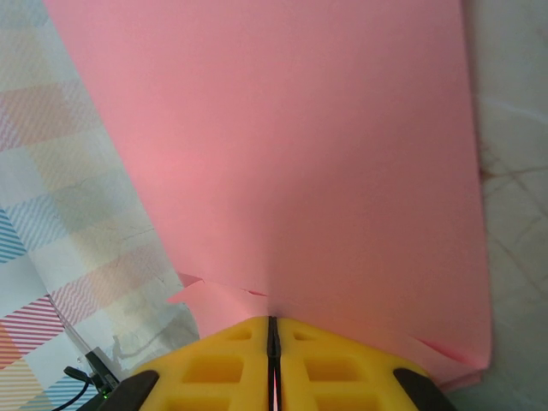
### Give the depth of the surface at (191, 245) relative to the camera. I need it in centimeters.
10.8 centimeters

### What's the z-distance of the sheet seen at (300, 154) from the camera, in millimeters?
62 millimeters

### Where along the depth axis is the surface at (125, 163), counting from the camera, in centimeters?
11.7 centimeters

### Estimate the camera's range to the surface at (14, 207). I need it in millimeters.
418 millimeters

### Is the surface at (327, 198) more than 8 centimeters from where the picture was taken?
no

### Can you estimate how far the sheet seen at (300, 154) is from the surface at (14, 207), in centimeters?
48.4 centimeters

